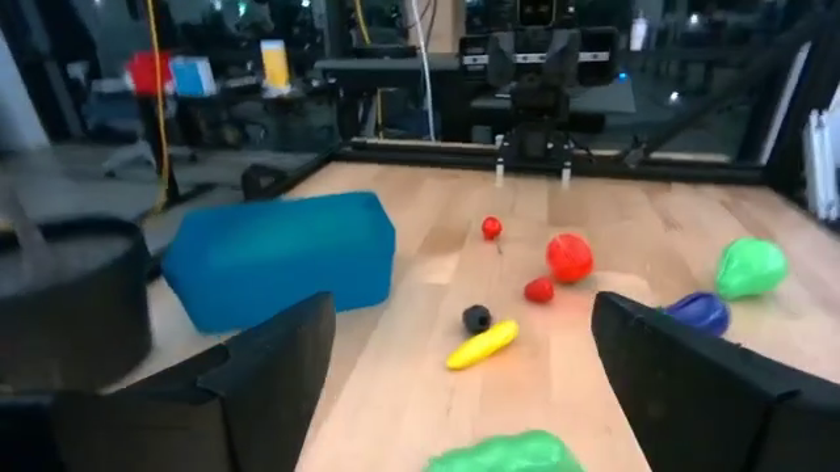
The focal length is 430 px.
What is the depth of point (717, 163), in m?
0.675
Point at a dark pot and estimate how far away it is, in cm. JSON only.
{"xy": [74, 321], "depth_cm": 25.9}
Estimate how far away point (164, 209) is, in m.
2.775
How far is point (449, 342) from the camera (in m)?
0.335
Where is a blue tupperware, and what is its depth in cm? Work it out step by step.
Pixel: (278, 268)
Edges: (166, 277), (394, 242)
Span in pixels = √((394 − 166)² + (277 − 242)²) = 231 px
True span ≈ 17.7 cm
Distance = focal length × true span / span in pixels = 430 × 17.7 / 231 = 32.9 cm
